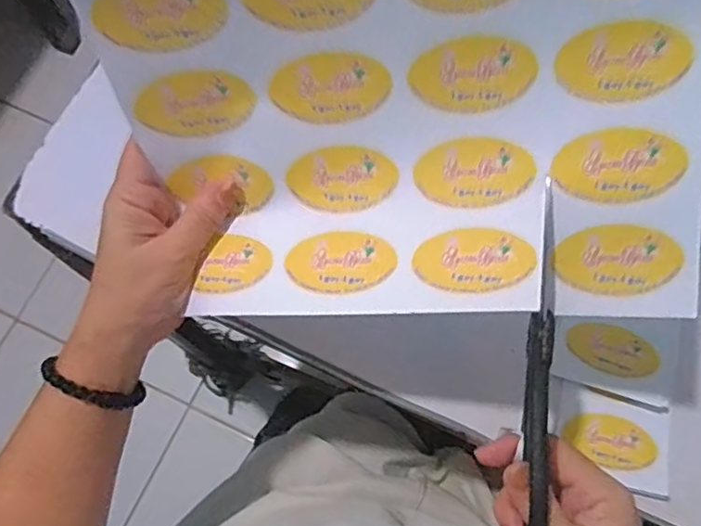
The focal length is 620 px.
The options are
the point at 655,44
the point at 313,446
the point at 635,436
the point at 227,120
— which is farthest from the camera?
the point at 313,446

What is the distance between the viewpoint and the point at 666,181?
12.17 inches

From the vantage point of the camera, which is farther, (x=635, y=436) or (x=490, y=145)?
(x=635, y=436)

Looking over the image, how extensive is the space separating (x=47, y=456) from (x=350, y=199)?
0.736 ft

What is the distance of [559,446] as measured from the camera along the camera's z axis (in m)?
0.338

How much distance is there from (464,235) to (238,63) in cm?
14.6

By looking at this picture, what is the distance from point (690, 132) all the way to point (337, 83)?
314 mm

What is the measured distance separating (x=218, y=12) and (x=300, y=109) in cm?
6.1

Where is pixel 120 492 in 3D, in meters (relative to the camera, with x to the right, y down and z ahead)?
(-0.432, 0.433, 1.153)

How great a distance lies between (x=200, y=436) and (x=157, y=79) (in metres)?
1.005

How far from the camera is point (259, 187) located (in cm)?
36.9

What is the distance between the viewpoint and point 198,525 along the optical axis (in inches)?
20.79

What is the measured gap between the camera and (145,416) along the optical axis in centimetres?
117.5

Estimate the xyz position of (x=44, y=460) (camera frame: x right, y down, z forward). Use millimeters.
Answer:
(-172, 112, 349)

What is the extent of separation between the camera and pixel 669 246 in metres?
0.313

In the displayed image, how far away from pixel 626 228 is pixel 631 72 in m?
0.076

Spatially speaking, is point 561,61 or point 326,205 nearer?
point 561,61

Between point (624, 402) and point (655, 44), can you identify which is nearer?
point (655, 44)

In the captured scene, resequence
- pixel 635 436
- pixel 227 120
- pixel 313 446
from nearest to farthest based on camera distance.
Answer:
1. pixel 227 120
2. pixel 635 436
3. pixel 313 446

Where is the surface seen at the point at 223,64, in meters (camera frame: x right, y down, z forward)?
(-0.064, -0.100, 0.328)

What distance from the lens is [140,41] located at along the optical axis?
31.7cm

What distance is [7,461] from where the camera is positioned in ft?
1.161

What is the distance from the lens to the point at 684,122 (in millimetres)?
489
